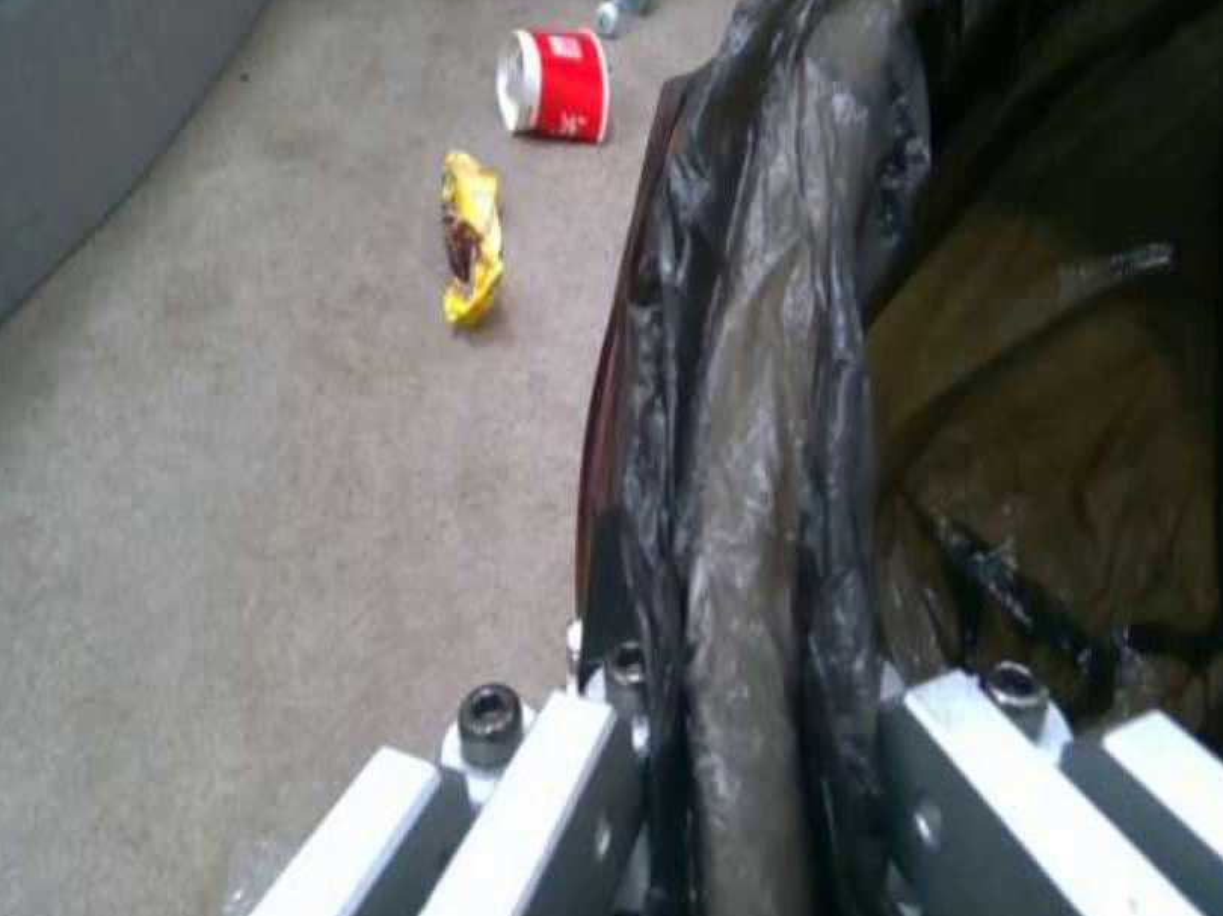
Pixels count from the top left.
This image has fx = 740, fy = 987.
Operator: i need the depth for the yellow snack wrapper
(Unit: centimetres) Roughly is fine.
Robot: 75 cm
Operator: Next, the distance between the yellow snack wrapper at pixel 470,186 and the red-and-white paper cup at pixel 550,68. (Unit: centimetres) Roughly is fine.
Robot: 18 cm
Operator: Please estimate the real-world length of the red-and-white paper cup, taking its longest visible dimension. (Unit: centimetres) Roughly is fine.
Robot: 14 cm
